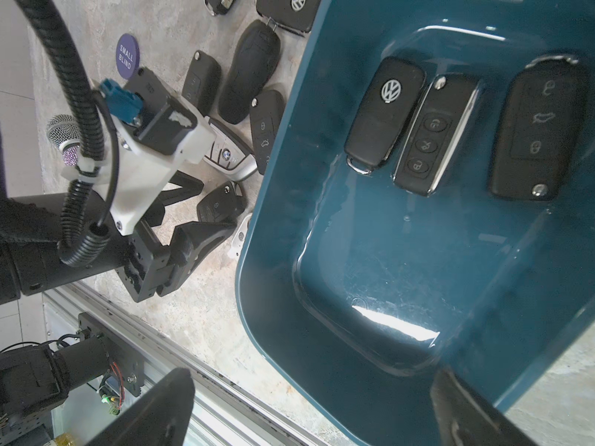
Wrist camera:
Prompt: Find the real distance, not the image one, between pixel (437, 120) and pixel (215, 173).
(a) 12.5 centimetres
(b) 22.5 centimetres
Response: b

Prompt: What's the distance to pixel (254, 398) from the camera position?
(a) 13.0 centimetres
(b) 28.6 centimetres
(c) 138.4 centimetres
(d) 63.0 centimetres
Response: b

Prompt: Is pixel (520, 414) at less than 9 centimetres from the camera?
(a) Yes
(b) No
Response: b

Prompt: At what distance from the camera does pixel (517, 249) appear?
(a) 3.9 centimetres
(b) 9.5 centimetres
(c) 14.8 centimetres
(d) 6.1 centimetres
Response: c

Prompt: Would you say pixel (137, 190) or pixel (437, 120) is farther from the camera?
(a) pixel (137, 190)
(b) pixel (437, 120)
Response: a

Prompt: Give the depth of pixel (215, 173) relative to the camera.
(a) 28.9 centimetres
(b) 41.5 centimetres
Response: a

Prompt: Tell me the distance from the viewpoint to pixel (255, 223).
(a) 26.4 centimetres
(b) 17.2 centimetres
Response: b

